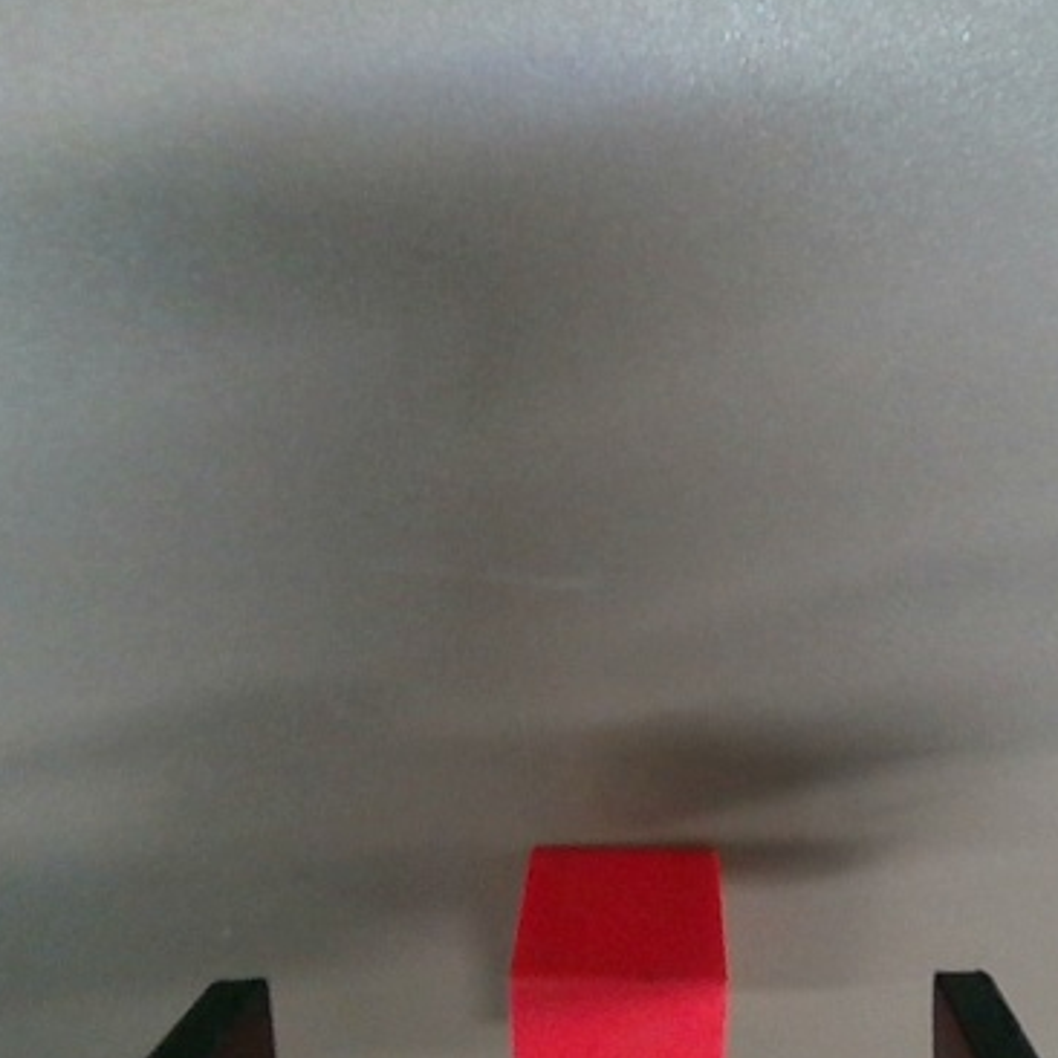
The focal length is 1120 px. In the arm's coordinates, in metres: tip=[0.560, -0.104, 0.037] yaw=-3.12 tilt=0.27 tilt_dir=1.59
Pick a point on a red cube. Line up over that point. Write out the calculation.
Red cube: at (620, 1027)
Going straight down, the gripper lands at: (618, 826)
Gap right in the image ≈ 0.002 m
Gap up in the image ≈ -0.015 m
Image right, in the arm's axes = (cos(yaw), sin(yaw)) = (cos(-3.12), sin(-3.12)) = (-1.000, -0.022)
Image up, in the arm's axes = (-sin(yaw), cos(yaw)) = (0.022, -1.000)
Move = gap right × image right + gap up × image up = 0.002 × (-1.000, -0.022) + (-0.015) × (0.022, -1.000) = (-0.002, 0.015) m
Target = tip + move = (0.560, -0.104) + (-0.002, 0.015) = (0.558, -0.089) m
Length of the move = √((-0.002)² + 0.015²) = 0.015 m
Lined up before the move (within 0.02 m)? 0.015 < 0.02, so yes
